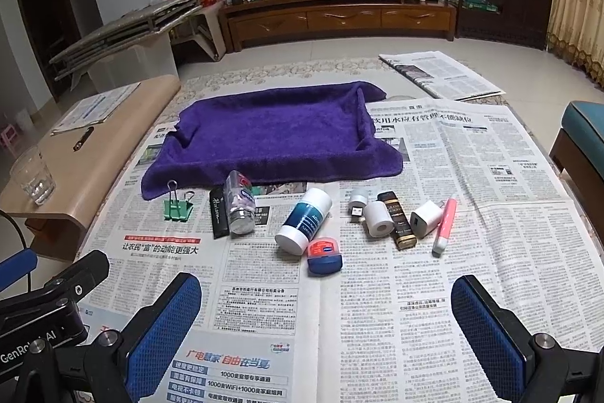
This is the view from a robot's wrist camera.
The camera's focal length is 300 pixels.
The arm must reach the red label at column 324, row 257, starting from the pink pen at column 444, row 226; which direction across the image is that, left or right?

left

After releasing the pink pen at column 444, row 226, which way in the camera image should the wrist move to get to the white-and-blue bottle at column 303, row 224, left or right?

left

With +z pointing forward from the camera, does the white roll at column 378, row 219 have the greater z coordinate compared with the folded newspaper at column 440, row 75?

no

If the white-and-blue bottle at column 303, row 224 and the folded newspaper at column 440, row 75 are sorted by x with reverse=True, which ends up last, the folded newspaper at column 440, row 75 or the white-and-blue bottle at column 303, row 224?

the white-and-blue bottle

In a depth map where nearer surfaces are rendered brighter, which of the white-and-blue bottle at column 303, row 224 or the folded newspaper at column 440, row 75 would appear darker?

the folded newspaper

